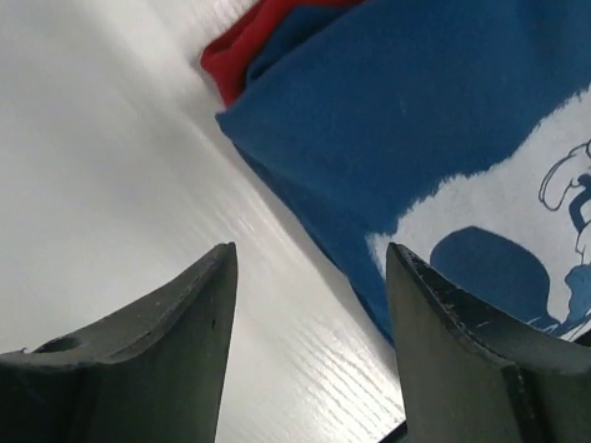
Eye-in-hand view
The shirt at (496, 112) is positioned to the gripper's right.
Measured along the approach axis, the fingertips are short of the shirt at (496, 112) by 69 mm.
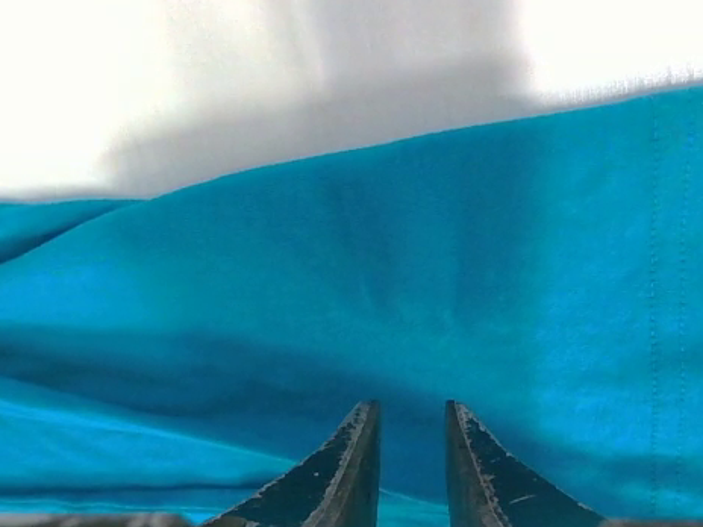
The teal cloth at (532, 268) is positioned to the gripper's right.
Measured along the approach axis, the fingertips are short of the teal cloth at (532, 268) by 29 mm.
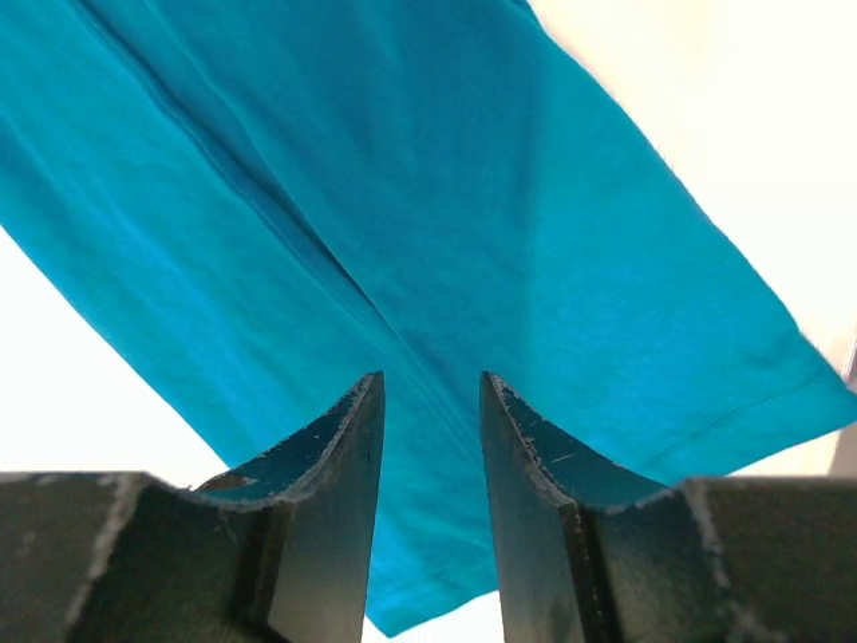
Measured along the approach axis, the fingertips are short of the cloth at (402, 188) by 69 mm.
